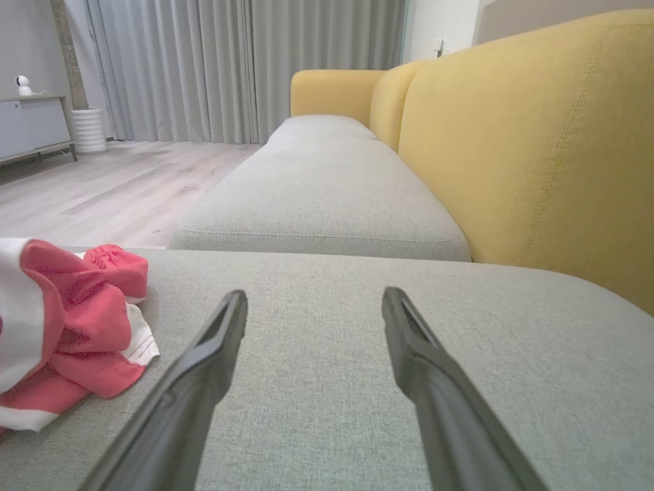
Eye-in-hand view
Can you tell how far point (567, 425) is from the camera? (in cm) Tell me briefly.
Approximately 20.2 cm.

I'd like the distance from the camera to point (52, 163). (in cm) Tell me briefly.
Looks like 260.0 cm.

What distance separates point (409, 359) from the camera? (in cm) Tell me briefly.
Roughly 8.0 cm from the viewpoint.

